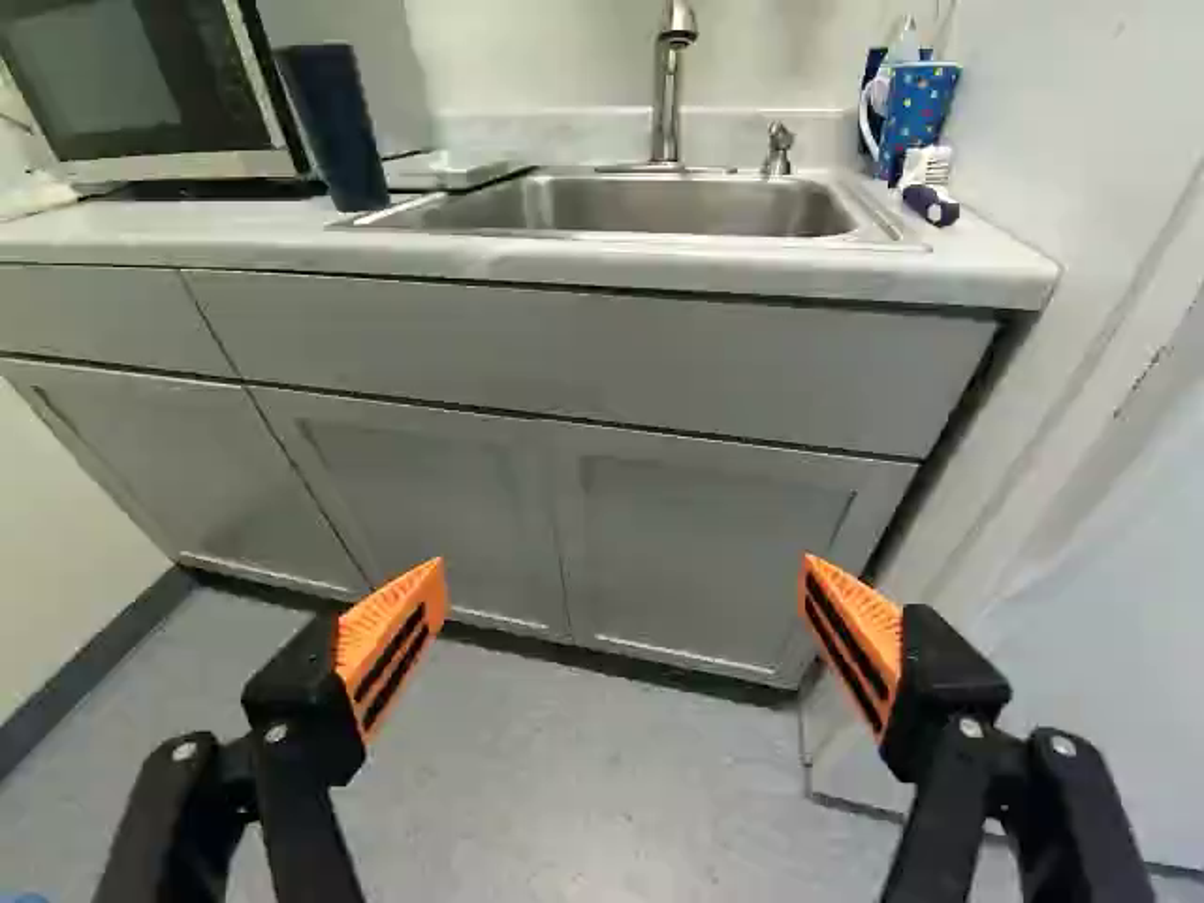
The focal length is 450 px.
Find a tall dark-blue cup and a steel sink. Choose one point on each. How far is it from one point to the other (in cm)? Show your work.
Tall dark-blue cup: at (332, 126), depth ≈ 52.0 cm
Steel sink: at (621, 207), depth ≈ 81.9 cm
Difference across the image ≈ 35.1 cm
Depth difference = 81.9 - 52.0 = 29.9 cm
Straight-line distance = √(difference across the image² + depth difference²) = √(35.1² + 29.9²) = 46.1 cm
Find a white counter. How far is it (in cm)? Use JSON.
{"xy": [170, 232], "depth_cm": 53.1}
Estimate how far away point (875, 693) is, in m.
0.127
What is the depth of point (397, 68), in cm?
76.9
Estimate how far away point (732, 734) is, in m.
0.863
